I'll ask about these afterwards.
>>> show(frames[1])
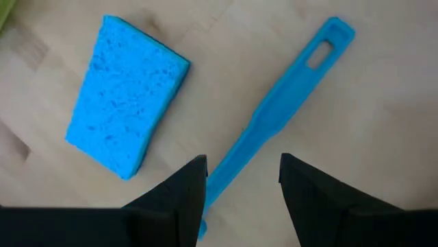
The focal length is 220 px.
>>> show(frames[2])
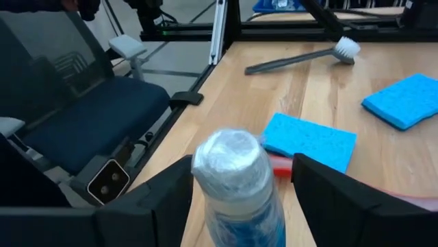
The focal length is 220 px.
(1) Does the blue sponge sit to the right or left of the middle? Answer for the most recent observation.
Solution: right
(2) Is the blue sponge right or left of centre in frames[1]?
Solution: left
